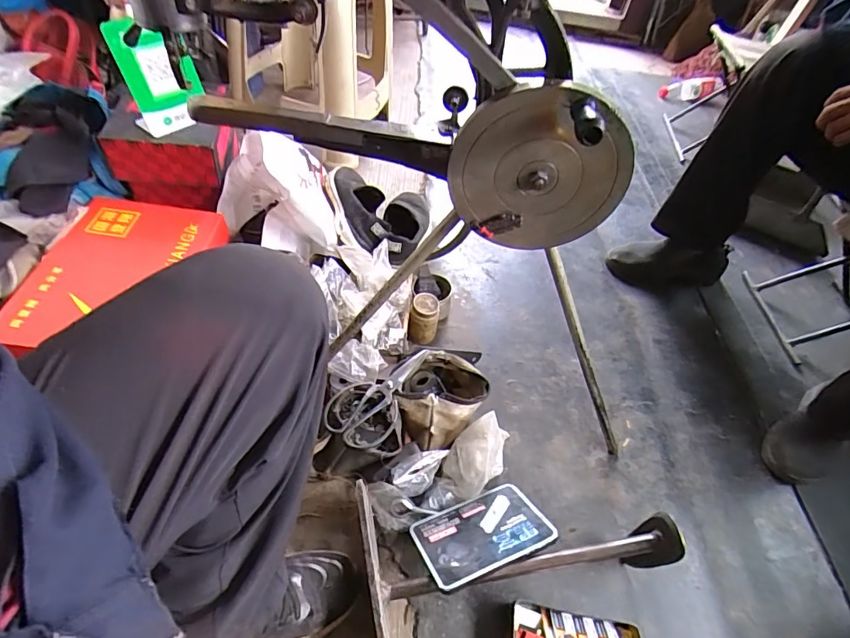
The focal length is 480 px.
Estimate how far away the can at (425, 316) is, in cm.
85.4
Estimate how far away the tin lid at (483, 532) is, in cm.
63.2
